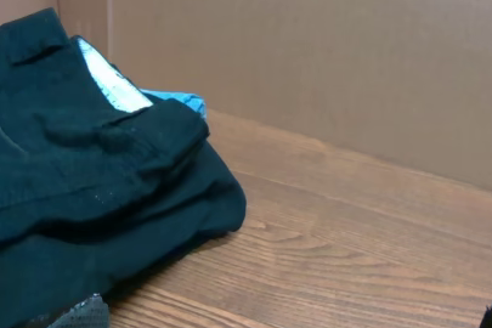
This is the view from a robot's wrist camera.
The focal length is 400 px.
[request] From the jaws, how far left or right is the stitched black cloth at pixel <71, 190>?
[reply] left 13.5 cm
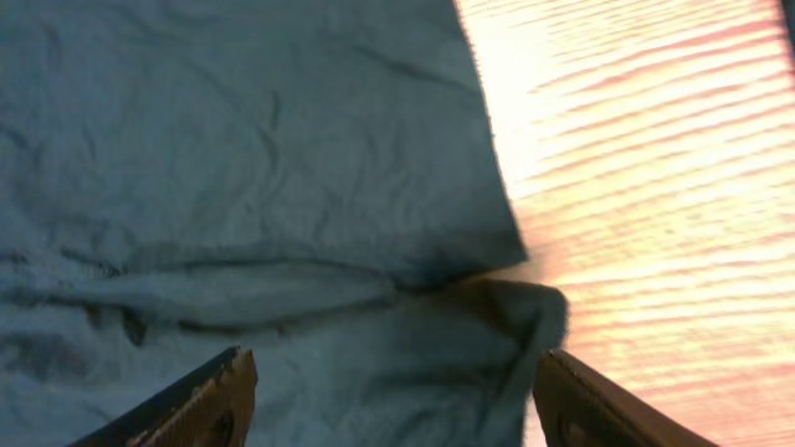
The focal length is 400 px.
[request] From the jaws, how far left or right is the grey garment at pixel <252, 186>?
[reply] left 9.0 cm
